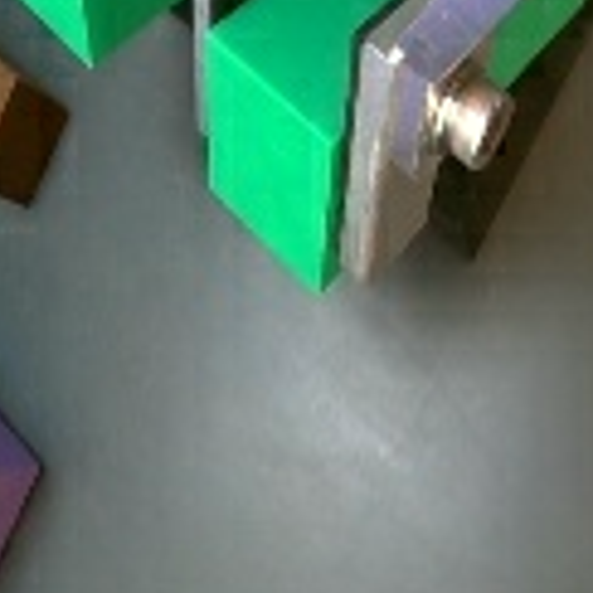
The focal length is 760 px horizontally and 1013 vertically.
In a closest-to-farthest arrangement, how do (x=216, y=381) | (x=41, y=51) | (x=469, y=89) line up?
(x=469, y=89) < (x=216, y=381) < (x=41, y=51)

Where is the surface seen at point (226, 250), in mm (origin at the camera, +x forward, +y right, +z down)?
(243, -23, -11)

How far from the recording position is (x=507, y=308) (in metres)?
0.219

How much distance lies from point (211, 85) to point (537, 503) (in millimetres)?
130

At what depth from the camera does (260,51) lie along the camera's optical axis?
13.7 cm

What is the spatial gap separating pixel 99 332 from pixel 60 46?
0.257 feet

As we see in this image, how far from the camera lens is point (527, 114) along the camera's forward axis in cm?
21.4

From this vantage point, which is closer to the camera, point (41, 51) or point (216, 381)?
point (216, 381)

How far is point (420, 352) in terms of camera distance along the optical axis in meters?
0.224

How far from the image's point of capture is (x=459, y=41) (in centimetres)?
11.1

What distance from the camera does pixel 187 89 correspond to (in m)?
0.251

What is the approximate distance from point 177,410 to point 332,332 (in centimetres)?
5.4

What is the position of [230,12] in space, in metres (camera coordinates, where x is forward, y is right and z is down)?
(0.147, -0.013, -0.041)

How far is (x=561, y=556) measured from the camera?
210 millimetres

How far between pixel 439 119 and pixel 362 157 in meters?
0.015

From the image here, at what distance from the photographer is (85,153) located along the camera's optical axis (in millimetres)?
259

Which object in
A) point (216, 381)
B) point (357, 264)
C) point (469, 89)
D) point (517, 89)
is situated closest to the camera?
point (469, 89)

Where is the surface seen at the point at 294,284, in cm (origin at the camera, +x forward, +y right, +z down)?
(23.6, -0.1, -0.3)

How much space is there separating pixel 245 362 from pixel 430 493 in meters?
0.063

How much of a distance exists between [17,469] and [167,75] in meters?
0.108

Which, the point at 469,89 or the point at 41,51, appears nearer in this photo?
the point at 469,89

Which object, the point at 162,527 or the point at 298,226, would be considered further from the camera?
the point at 162,527

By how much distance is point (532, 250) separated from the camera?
8.59 inches
